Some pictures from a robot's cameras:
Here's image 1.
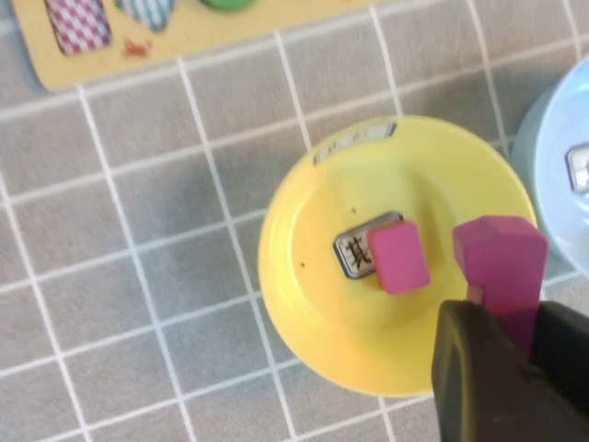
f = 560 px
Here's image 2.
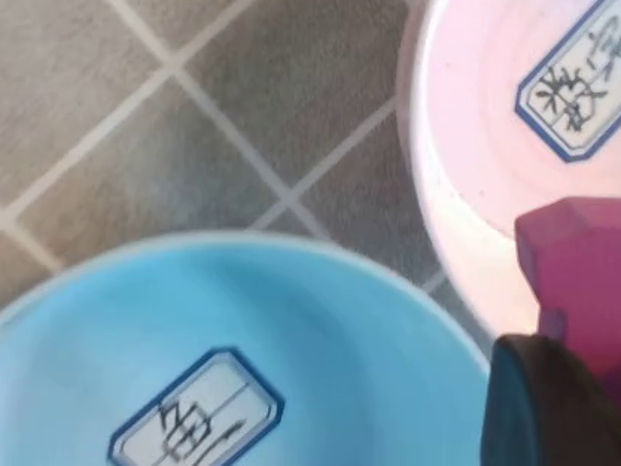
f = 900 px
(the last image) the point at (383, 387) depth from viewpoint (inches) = 7.9
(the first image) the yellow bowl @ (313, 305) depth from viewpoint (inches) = 10.9
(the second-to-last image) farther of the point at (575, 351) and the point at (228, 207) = point at (228, 207)
